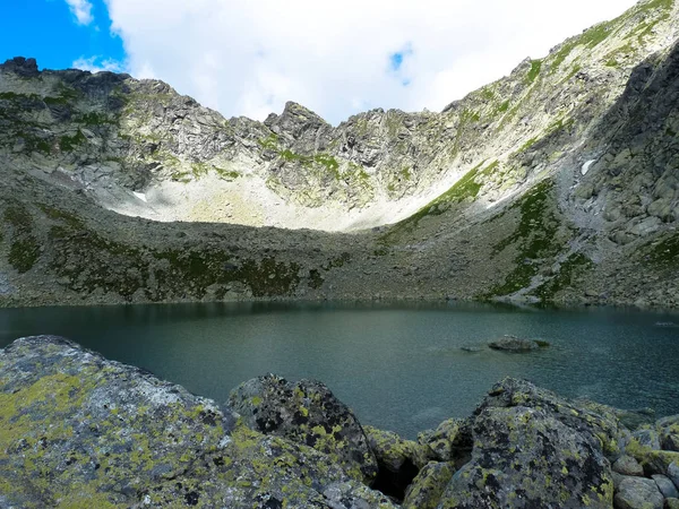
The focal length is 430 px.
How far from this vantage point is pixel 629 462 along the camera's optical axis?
10680 mm

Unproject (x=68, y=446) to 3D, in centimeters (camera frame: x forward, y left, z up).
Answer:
(643, 401, -284)

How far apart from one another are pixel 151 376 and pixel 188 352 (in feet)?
166

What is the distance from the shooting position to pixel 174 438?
22.5ft

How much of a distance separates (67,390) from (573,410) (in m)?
12.0

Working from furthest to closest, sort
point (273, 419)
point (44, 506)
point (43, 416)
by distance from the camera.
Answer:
point (273, 419), point (43, 416), point (44, 506)

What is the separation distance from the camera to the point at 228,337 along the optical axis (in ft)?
217

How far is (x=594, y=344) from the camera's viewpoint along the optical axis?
187ft

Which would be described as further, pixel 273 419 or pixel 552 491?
pixel 273 419

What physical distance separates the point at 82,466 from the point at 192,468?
153 centimetres

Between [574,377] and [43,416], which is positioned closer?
[43,416]

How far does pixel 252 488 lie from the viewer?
20.7 feet

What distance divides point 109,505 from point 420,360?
48.0 m

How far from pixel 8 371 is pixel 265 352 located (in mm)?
49248

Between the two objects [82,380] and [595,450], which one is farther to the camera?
[595,450]

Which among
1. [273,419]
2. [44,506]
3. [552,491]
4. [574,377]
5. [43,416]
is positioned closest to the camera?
[44,506]

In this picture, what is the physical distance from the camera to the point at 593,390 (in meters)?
38.4

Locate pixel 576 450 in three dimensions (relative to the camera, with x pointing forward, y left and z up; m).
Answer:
(9.07, -4.95, -4.10)

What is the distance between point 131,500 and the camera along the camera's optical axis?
19.6 feet

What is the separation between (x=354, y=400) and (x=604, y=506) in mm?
29428

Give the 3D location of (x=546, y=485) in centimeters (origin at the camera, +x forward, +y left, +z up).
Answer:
(847, -402, -451)

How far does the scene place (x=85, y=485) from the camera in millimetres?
6008

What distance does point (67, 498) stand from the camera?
19.1ft
